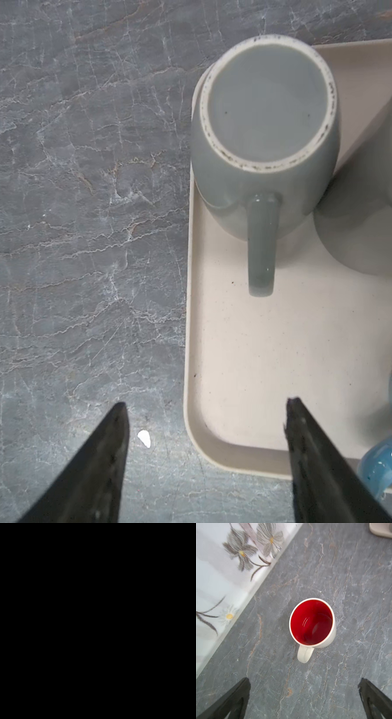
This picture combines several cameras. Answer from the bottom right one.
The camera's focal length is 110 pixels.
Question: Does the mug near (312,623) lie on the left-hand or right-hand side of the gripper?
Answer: right

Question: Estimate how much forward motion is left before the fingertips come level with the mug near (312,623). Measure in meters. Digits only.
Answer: 0.178

